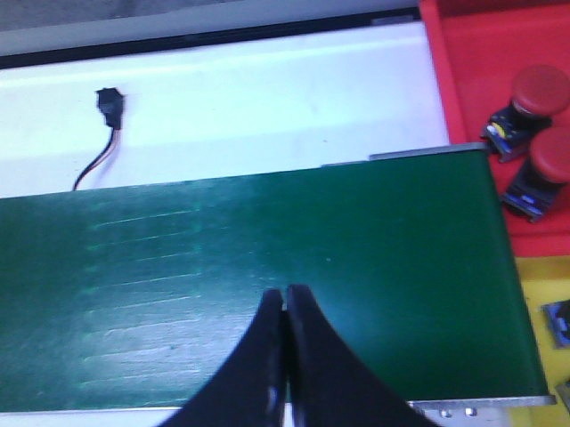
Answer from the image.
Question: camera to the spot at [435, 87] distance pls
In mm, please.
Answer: That's 390 mm.

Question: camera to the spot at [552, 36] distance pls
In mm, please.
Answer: That's 389 mm.

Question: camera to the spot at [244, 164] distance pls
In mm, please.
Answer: That's 388 mm.

